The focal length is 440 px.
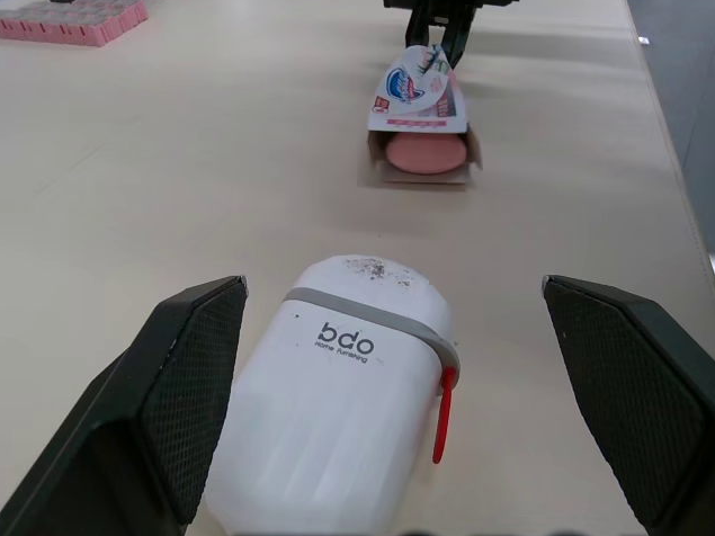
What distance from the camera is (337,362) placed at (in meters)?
0.14

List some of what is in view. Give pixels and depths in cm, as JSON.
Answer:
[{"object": "pink soap bar", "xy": [425, 152], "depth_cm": 26.7}]

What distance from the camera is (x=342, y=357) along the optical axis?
143mm

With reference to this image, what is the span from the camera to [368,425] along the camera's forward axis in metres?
0.13

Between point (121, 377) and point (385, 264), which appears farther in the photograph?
point (385, 264)

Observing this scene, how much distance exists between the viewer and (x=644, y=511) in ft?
0.23

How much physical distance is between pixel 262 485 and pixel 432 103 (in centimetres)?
23.4

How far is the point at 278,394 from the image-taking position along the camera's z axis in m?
0.13

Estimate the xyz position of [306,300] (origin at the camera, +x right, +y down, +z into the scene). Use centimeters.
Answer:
(-1.8, 1.2, 16.0)

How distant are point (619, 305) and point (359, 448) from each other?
3.10 inches

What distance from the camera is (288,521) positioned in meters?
0.11

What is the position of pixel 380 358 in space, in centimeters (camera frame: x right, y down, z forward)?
(0.7, 2.9, 14.2)

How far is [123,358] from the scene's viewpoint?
2.54 inches

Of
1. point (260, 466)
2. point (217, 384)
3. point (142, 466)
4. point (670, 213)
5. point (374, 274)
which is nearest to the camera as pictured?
point (142, 466)

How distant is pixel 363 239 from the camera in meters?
0.24

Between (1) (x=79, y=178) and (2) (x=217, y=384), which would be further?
(1) (x=79, y=178)

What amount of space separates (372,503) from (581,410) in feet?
0.19

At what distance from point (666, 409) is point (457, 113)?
0.23 m
